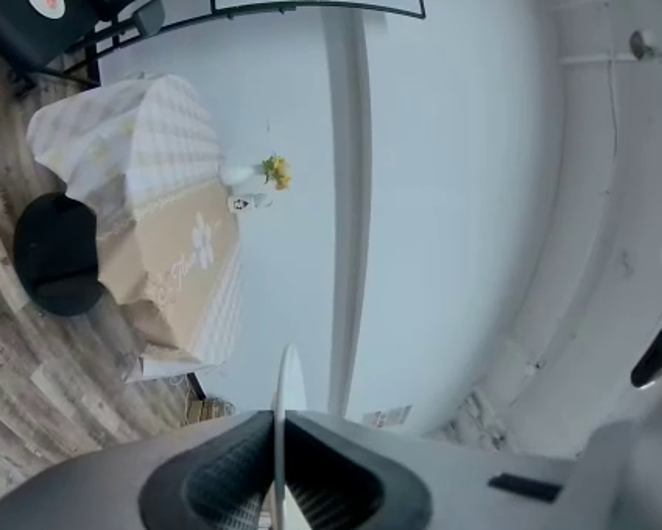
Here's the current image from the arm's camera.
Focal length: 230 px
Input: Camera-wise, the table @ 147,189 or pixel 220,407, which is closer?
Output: table @ 147,189
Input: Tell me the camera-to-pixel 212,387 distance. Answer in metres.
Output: 1.56
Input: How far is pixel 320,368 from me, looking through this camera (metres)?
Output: 1.68
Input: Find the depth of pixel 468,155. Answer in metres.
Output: 1.16
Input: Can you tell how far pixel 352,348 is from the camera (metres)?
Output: 1.55
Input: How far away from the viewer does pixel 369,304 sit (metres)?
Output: 1.38
